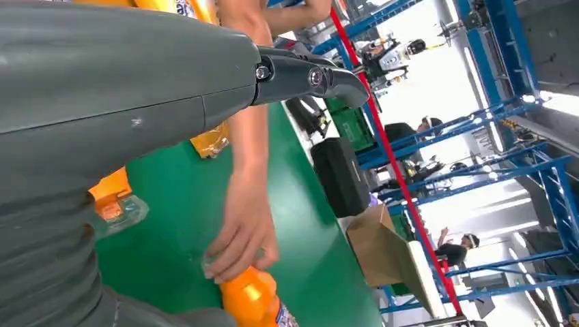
Q1. Where along the depth axis is point <339, 165>, counting from the camera? Use centimetres.
A1. 89.7 centimetres

